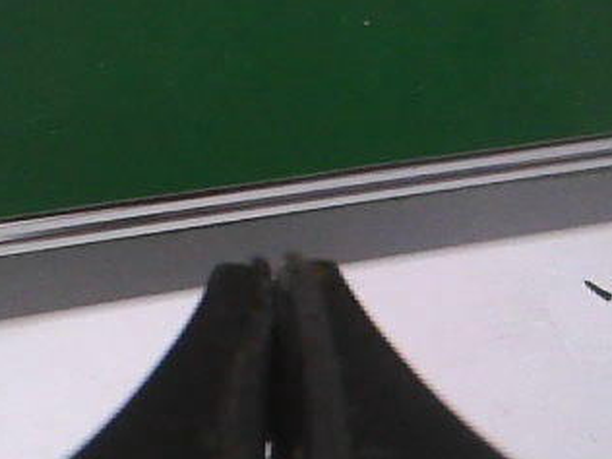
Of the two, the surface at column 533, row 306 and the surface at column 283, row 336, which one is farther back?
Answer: The surface at column 533, row 306
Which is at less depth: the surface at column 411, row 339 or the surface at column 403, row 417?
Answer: The surface at column 403, row 417
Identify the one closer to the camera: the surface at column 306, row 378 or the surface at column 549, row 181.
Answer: The surface at column 306, row 378
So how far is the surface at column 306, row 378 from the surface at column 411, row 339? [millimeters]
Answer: Roughly 307 mm
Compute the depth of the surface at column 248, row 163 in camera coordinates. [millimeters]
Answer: Roughly 346 mm
